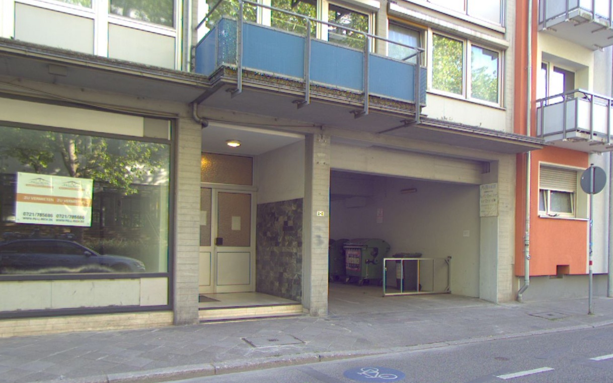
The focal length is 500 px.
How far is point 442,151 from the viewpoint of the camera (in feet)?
38.1

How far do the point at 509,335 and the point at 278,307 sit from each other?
4146mm

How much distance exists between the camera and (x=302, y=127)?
9460 millimetres

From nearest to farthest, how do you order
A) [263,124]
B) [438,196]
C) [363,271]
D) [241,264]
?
[263,124], [241,264], [438,196], [363,271]

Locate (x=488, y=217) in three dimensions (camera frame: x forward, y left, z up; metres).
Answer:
(12.19, -4.50, -0.63)

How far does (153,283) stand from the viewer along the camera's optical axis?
800 cm

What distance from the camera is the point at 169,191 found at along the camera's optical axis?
824 centimetres

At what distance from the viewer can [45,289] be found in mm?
7222

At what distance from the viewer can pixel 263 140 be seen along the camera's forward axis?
409 inches

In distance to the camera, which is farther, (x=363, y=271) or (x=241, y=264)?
(x=363, y=271)

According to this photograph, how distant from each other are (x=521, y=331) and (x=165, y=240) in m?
6.36

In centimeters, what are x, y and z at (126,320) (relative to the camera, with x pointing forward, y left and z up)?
(772, 286, -196)

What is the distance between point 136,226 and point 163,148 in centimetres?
234

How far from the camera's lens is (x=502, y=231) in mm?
12199

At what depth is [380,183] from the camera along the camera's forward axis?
16285 mm

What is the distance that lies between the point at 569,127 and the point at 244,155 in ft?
25.5

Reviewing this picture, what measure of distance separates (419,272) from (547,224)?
144 inches

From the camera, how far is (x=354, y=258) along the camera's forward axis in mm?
15335

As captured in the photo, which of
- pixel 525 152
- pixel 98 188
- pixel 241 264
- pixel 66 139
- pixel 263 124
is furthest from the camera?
pixel 98 188

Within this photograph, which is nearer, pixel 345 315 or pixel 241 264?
pixel 345 315

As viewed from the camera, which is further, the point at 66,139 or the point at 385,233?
the point at 385,233

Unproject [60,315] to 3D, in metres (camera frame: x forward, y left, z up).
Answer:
(7.28, 3.67, -1.78)

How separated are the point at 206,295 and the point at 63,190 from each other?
11.1ft
